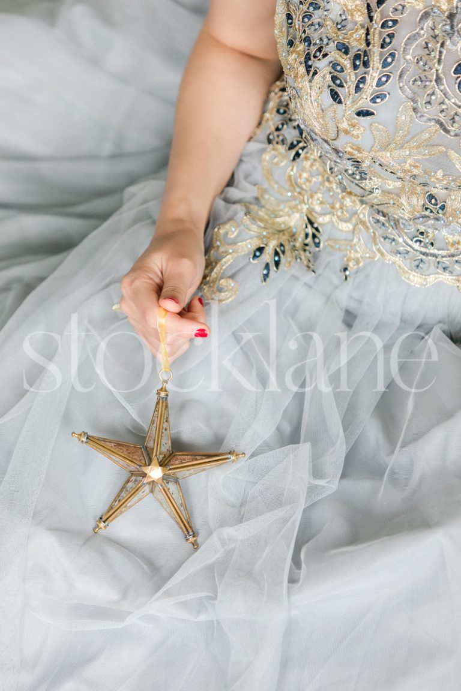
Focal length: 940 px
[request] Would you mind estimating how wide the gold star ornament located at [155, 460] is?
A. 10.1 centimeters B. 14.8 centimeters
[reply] B.
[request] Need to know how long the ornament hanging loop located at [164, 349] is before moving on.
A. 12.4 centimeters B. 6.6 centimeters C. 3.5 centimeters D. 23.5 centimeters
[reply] B.
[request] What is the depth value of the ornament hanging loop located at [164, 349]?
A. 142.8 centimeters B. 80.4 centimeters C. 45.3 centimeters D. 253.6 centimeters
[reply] B.
